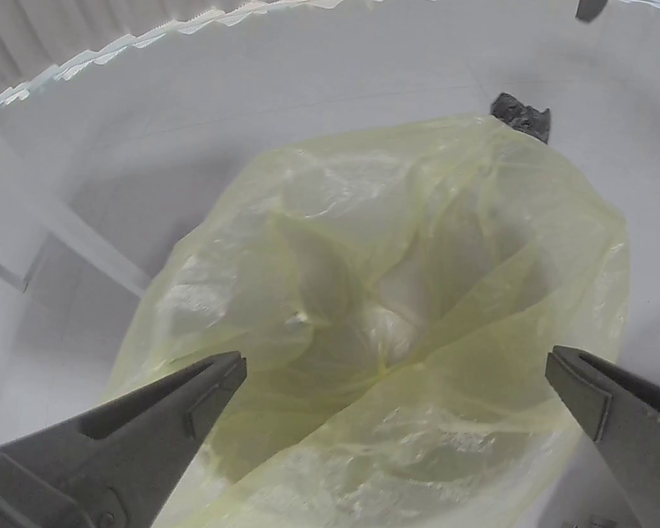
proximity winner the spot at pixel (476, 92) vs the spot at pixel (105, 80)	the spot at pixel (476, 92)
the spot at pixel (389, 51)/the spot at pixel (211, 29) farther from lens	the spot at pixel (211, 29)
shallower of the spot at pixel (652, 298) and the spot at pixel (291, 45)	the spot at pixel (652, 298)
